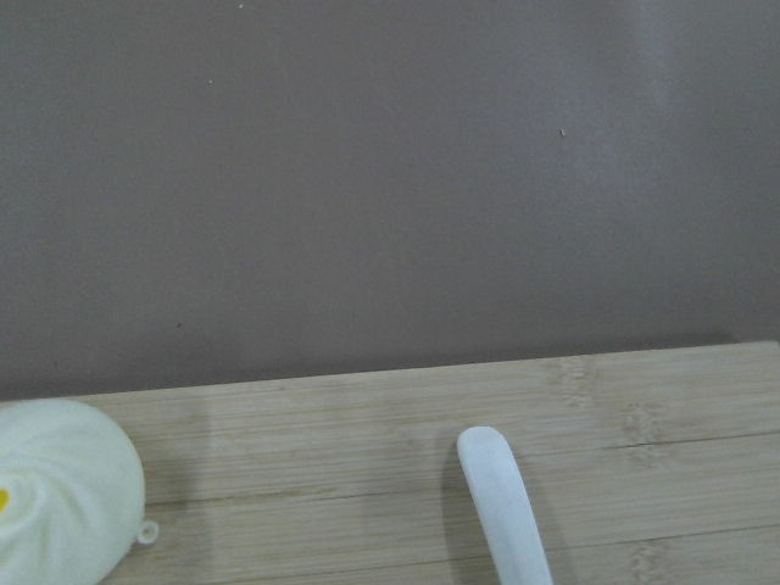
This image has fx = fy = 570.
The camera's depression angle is 72°.
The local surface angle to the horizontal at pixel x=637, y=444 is 1°.
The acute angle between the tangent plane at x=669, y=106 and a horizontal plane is 0°.
